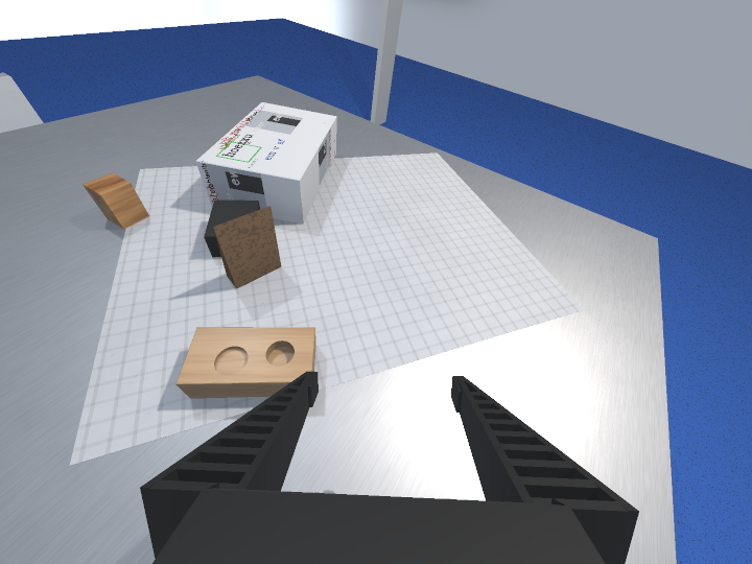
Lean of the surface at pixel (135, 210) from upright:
0°
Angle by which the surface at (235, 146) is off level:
0°
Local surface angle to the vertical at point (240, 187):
0°
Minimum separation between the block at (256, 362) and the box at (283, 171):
0.179 m
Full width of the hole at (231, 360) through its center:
0.025 m
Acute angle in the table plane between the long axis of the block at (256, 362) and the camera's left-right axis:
4°
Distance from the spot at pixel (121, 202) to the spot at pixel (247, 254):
0.177 m
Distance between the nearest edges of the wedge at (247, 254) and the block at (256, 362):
0.066 m
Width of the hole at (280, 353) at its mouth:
0.023 m
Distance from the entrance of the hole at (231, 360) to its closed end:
0.004 m
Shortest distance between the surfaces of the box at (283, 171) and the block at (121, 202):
0.072 m
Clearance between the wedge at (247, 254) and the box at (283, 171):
0.067 m
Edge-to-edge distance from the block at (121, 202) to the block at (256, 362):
0.205 m
